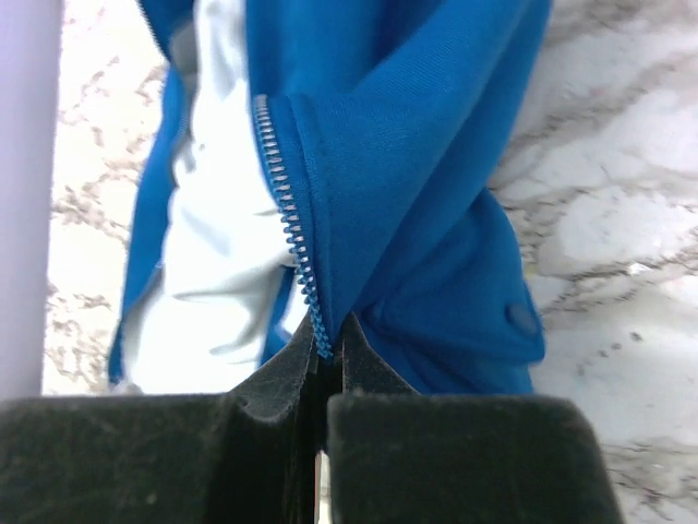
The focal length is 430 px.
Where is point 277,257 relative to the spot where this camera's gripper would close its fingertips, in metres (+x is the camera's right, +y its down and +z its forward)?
(-0.041, -0.024, 0.117)

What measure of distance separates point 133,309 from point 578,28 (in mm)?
457

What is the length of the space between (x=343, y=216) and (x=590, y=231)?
0.651 feet

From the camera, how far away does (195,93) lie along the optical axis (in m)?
0.335

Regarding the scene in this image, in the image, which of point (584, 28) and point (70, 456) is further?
point (584, 28)

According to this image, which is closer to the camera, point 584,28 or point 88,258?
point 584,28

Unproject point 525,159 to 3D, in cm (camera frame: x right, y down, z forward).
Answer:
(10.8, -6.6, 26.6)

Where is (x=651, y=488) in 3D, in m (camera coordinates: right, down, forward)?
(0.161, 0.120, 0.227)

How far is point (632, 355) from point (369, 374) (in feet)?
0.691

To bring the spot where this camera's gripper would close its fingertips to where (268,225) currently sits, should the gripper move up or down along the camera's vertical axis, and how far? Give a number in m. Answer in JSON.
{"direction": "up", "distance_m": 0.044}

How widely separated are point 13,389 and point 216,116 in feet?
2.015

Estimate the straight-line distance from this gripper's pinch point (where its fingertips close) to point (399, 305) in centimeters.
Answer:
2.8

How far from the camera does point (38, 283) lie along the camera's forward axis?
0.660 meters

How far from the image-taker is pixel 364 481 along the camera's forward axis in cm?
2.9

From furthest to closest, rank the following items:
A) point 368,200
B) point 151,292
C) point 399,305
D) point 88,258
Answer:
point 88,258 → point 151,292 → point 399,305 → point 368,200

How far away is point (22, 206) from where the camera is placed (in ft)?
2.090

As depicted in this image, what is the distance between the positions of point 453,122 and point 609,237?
161 mm

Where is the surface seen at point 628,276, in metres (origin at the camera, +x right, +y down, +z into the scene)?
(0.153, 0.006, 0.234)

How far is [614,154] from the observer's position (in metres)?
0.240

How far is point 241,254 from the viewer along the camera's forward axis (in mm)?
277

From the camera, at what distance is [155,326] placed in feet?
1.499

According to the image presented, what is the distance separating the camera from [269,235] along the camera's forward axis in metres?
0.264

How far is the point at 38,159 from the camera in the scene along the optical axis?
0.650m

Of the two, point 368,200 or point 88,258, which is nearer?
point 368,200

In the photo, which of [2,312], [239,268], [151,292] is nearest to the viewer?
[239,268]

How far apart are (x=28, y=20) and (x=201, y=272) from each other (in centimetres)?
63.0

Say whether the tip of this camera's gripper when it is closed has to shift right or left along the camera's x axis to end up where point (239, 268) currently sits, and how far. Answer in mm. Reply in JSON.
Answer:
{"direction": "left", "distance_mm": 68}
